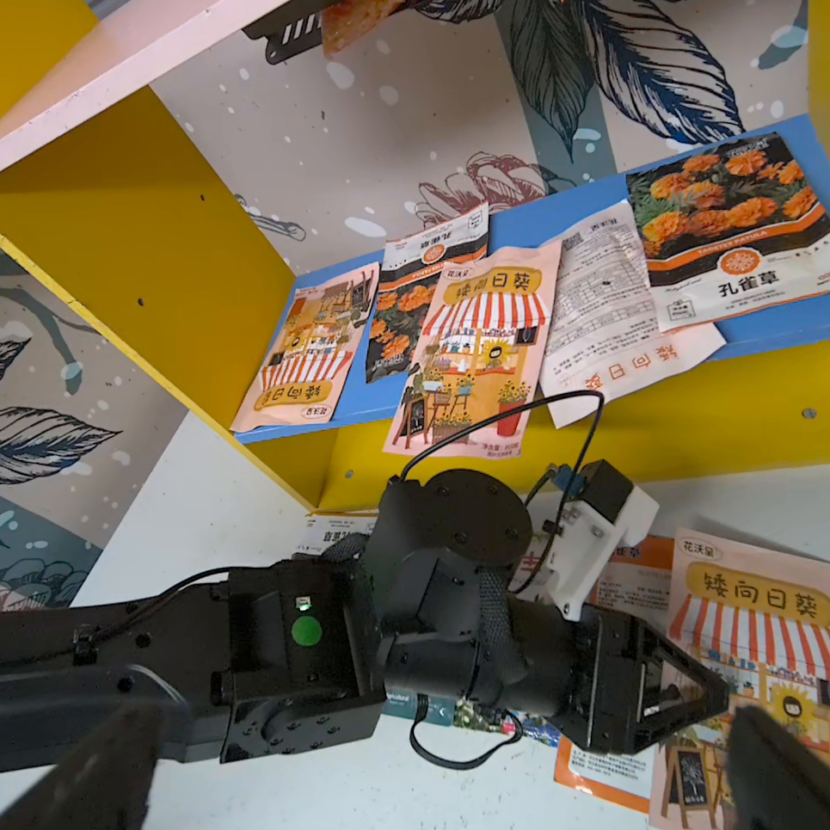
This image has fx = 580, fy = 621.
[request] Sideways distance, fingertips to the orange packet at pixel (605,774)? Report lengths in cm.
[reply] 11.0 centimeters right
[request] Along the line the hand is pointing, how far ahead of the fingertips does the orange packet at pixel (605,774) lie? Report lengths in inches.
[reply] around 6.9 inches
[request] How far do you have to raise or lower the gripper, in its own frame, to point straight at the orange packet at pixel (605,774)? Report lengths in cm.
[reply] 28.2 centimeters down
